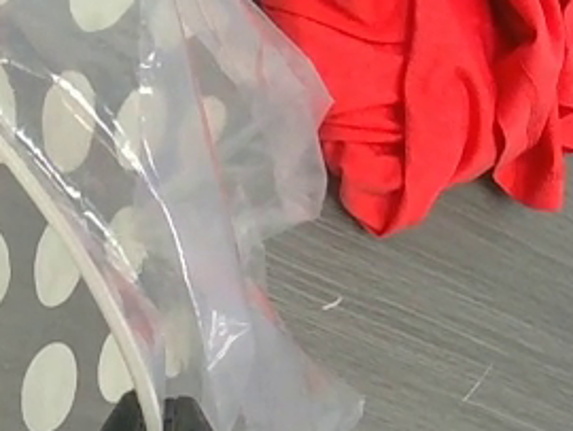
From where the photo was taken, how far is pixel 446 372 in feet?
1.402

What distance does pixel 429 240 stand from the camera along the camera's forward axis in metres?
0.445

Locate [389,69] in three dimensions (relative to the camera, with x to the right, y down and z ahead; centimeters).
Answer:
(4.6, -6.6, 40.1)

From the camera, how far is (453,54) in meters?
0.398

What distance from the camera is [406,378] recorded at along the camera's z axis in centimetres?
41.4

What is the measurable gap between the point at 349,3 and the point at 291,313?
0.466 ft

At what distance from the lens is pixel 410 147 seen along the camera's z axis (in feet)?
1.292

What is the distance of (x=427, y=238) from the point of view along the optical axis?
0.444 m

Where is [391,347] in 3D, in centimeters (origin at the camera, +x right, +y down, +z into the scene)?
(5.1, 6.5, 41.4)

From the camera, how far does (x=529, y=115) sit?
41.3cm

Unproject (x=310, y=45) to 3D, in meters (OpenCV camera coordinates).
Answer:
(0.010, -0.077, 0.400)

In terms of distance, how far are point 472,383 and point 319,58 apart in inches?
7.07

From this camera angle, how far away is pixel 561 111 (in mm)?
445

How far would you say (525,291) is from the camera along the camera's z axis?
470 mm
